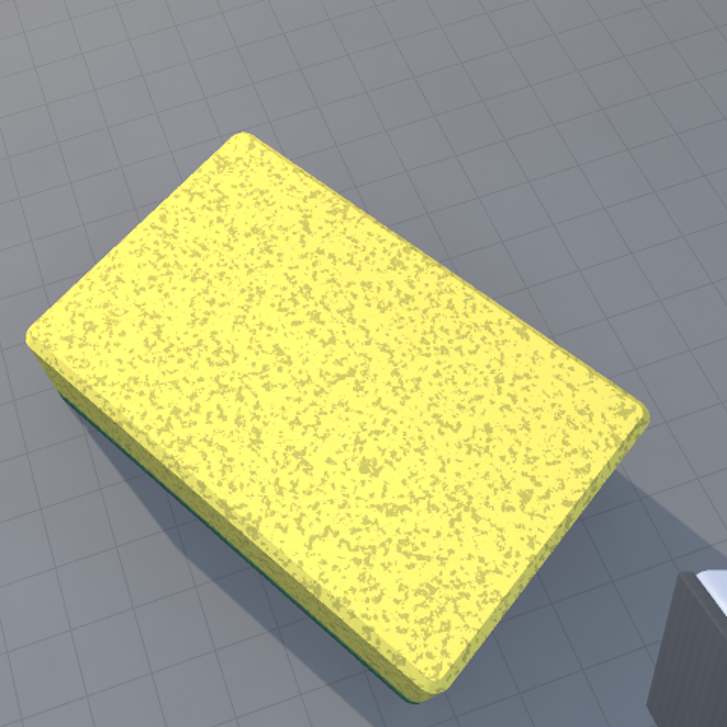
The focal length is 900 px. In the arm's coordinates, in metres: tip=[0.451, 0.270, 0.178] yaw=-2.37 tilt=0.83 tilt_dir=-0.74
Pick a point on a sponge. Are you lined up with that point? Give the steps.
Sponge: pixel (338, 409)
Going straight down, the gripper lands at: (310, 688)
Error right in the picture ~ 0.006 m
Error up in the picture ~ 0.051 m
Picture right, in the arm's axes = (cos(yaw), sin(yaw)) = (cos(-2.37), sin(-2.37)) = (-0.717, -0.697)
Picture up, in the arm's axes = (-sin(yaw), cos(yaw)) = (0.697, -0.717)
Move = error right * picture right + error up * picture up = 0.006 * (-0.717, -0.697) + 0.051 * (0.697, -0.717) = (0.031, -0.041) m
New position = tip + move = (0.451, 0.270) + (0.031, -0.041) = (0.482, 0.229) m
Distance to move = sqrt(0.031**2 + (-0.041)**2) = 0.051 m
Lined up (within 0.02 m)? 0.051 >= 0.02, so no
